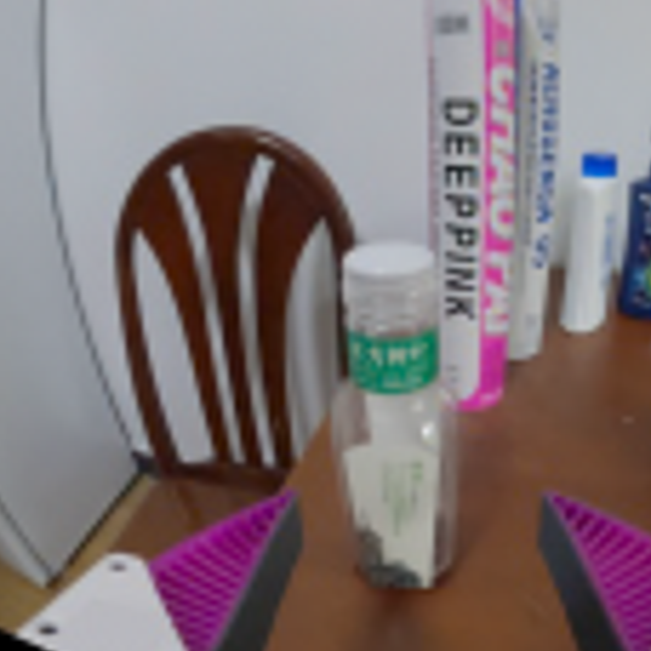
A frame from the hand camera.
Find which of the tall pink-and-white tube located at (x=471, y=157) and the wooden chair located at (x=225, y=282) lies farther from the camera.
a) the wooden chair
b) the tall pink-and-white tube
a
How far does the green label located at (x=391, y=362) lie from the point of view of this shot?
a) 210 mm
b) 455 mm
a
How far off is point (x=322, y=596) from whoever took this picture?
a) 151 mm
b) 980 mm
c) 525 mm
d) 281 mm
d
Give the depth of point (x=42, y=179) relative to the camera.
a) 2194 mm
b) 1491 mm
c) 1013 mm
c
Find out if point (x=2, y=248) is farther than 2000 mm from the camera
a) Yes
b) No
b
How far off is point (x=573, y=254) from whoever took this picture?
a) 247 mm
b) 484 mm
b
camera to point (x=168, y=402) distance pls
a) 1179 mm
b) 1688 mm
a
